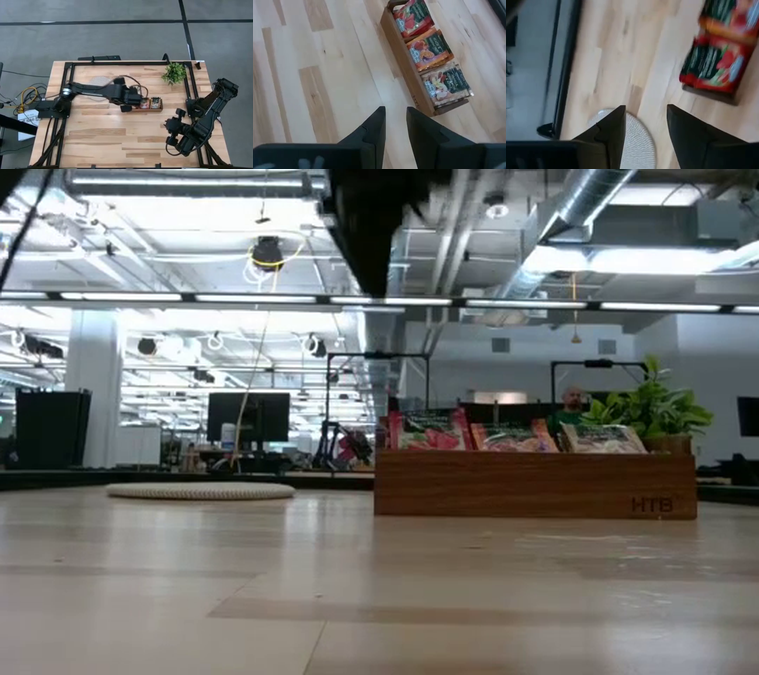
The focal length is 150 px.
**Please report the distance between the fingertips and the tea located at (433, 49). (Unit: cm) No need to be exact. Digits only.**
22

